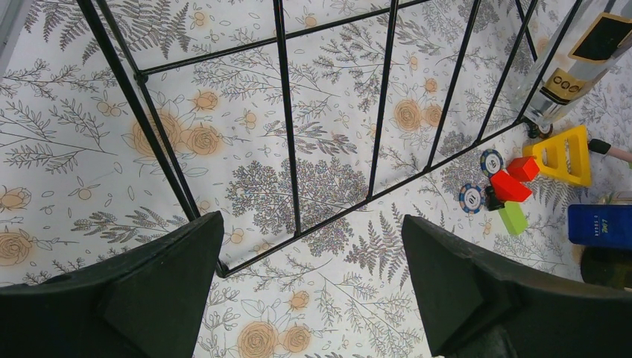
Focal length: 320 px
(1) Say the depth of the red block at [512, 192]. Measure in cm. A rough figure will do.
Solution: 42 centimetres
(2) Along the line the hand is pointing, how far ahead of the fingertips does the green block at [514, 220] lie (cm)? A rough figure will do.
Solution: 16 centimetres
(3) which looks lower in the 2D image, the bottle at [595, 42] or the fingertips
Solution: the fingertips
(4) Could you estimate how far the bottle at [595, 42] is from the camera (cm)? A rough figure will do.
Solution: 34 centimetres
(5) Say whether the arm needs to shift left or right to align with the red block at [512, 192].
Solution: right
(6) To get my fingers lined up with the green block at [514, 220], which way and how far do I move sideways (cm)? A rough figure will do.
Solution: 27 centimetres right
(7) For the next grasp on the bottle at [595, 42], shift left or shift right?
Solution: right
